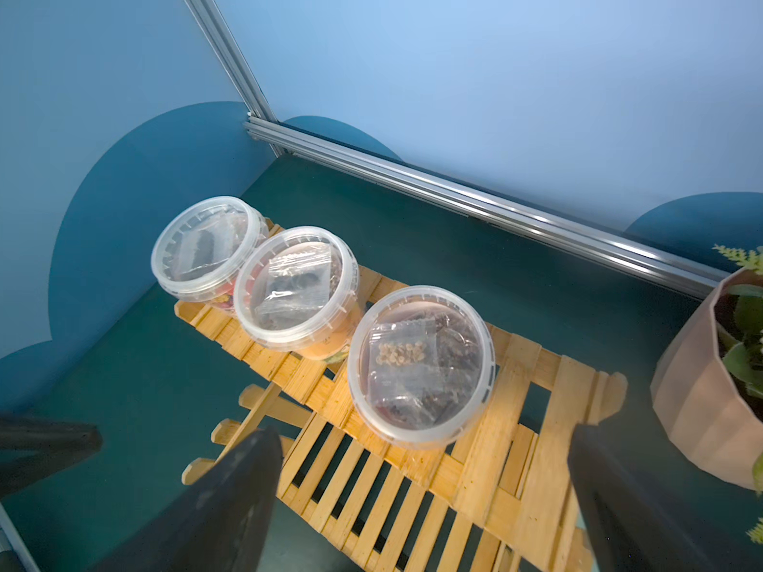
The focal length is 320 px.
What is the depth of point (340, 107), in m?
0.611
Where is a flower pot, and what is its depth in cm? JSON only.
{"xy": [699, 393], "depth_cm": 31.7}
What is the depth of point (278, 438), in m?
0.100
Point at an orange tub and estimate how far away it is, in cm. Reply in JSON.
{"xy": [299, 288], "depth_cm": 18.5}
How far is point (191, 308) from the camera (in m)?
0.250
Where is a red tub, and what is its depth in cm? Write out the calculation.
Location: (420, 365)
Endpoints: (347, 370), (495, 366)
Size in pixels = √((495 − 347)² + (370 − 366)²) = 148 px
True size ≈ 6.7 cm
Depth = focal length × true size ÷ size in pixels = 320 × 6.7 ÷ 148 = 14.5 cm
